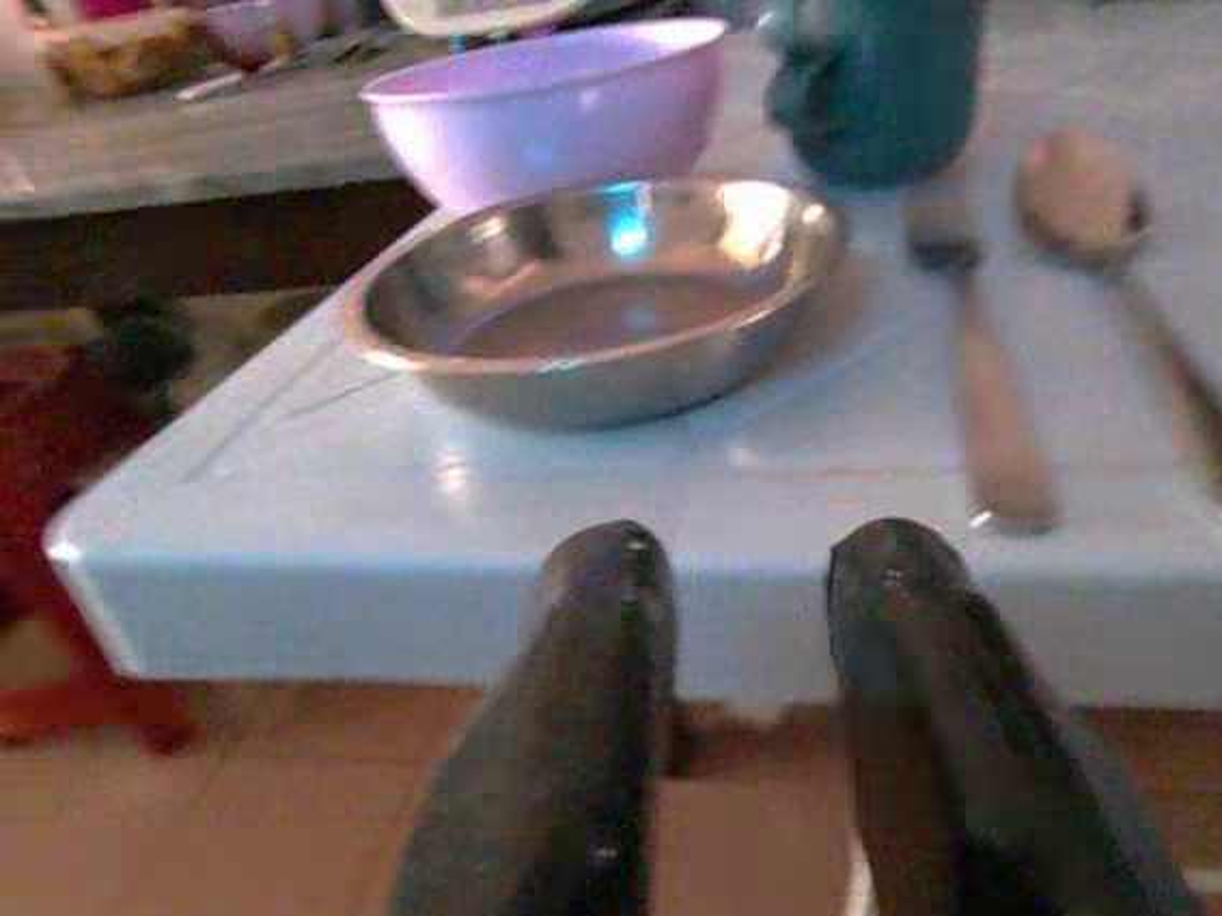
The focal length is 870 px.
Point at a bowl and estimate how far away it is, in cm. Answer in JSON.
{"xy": [591, 106], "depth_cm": 28.4}
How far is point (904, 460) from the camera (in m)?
0.189
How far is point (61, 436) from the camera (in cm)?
95.2
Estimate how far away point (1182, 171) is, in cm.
30.8
